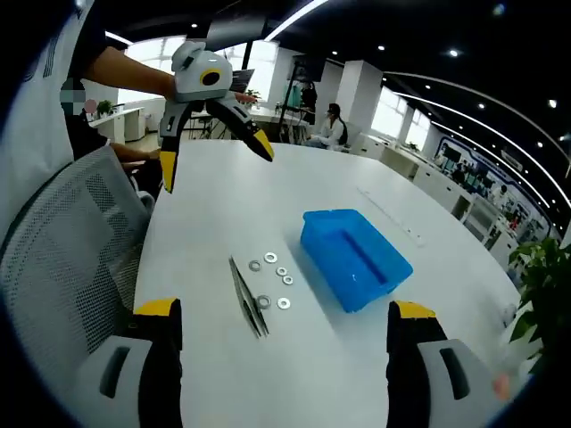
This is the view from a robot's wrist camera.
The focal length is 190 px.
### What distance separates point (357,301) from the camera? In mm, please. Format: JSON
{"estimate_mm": 202}

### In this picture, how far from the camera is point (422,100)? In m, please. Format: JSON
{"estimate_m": 3.476}

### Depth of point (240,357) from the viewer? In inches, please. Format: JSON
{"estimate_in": 5.9}

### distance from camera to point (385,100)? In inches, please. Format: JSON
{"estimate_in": 152.8}

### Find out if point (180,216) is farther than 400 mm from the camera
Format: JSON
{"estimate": false}

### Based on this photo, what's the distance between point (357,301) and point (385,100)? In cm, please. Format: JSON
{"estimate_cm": 559.9}

